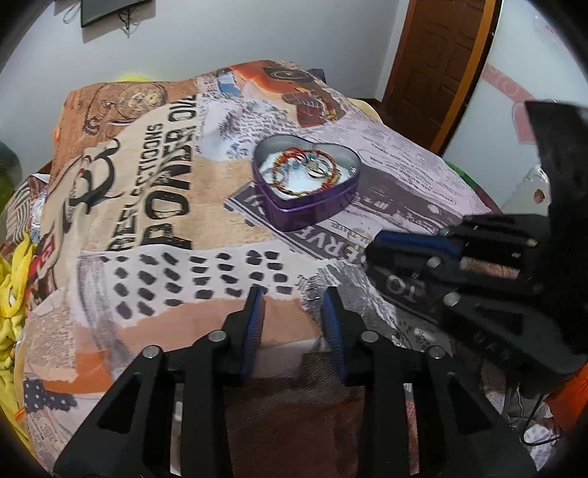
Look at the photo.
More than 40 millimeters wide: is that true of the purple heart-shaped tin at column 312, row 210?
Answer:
Yes
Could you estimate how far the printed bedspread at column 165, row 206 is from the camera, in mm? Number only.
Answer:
162
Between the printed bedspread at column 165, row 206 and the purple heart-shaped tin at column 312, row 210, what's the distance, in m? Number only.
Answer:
0.12
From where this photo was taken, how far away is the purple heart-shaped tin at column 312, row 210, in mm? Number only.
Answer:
173
